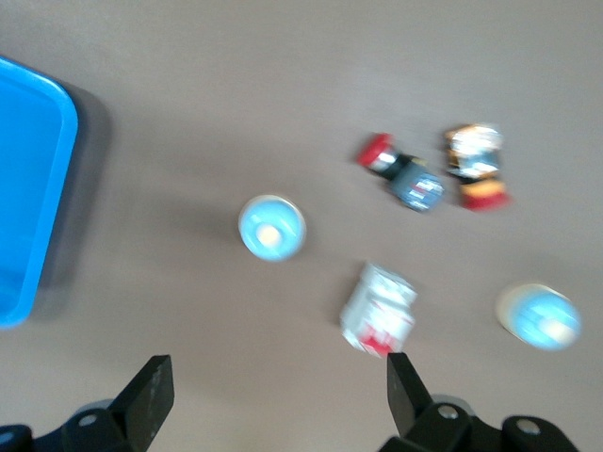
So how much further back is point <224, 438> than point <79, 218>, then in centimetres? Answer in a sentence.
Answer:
Point <224, 438> is more remote from the camera than point <79, 218> by 6.8 cm.
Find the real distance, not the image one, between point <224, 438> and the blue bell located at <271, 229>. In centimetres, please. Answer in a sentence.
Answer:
Taking depth into account, point <224, 438> and the blue bell located at <271, 229> are 29.2 cm apart.
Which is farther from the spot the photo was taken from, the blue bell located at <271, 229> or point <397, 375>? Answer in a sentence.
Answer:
Ranking the blue bell located at <271, 229> and point <397, 375> by depth, the farther comes out as the blue bell located at <271, 229>.
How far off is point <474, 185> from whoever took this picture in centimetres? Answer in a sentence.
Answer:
Point <474, 185> has a depth from the camera of 33.9 cm.
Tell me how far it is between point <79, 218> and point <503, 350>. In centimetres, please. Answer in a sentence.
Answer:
In the real scene, point <79, 218> and point <503, 350> are separated by 48.5 cm, point to point.
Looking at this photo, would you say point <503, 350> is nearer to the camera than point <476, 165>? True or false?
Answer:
False.
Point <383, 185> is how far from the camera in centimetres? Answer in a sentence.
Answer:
In camera coordinates, point <383, 185> has a depth of 36.4 cm.
